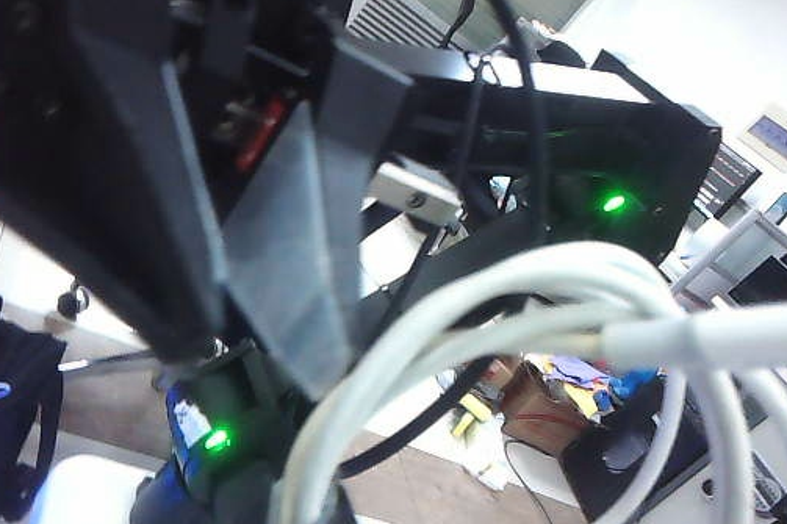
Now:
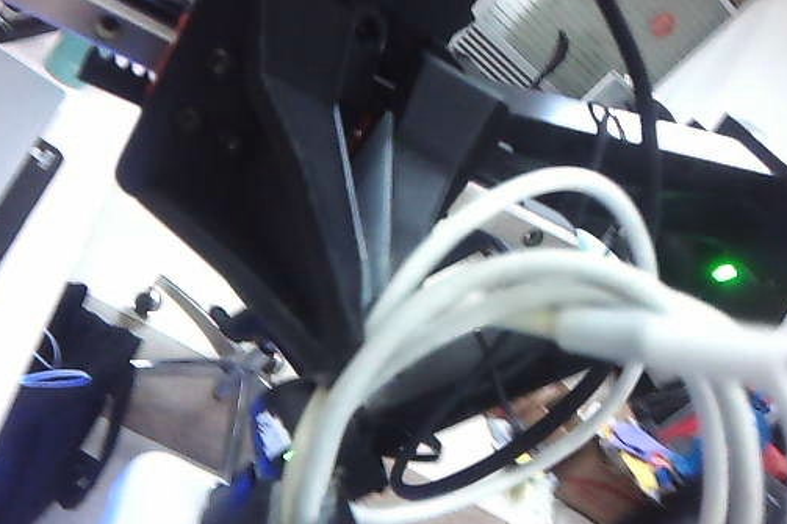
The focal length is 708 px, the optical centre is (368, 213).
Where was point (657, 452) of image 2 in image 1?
[595, 378]
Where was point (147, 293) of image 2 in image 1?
[71, 294]
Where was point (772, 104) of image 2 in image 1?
[672, 34]
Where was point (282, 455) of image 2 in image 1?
[203, 444]
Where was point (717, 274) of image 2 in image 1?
[608, 206]
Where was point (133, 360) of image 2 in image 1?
[63, 364]
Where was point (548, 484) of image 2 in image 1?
[496, 423]
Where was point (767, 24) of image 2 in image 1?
out of view
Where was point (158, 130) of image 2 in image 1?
moved
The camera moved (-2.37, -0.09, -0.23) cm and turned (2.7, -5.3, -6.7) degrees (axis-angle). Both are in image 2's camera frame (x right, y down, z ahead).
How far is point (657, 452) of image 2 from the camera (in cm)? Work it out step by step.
Same point in image 1: (595, 378)
Lens distortion: small
Corrected for the turn = (595, 378) rotated by (-2.7, 5.3, 6.7) degrees = (649, 450)
Shift in x = 649 - 657 = -8 px, too small to triangulate
Estimated depth ≈ 259.6 cm
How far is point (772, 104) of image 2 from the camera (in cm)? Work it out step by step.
Same point in image 1: (672, 34)
Lens distortion: small
Corrected for the turn = (672, 34) rotated by (-2.7, 5.3, 6.7) degrees = (767, 103)
Shift in x = 767 - 772 = -5 px, too small to triangulate
Estimated depth ≈ 462.3 cm
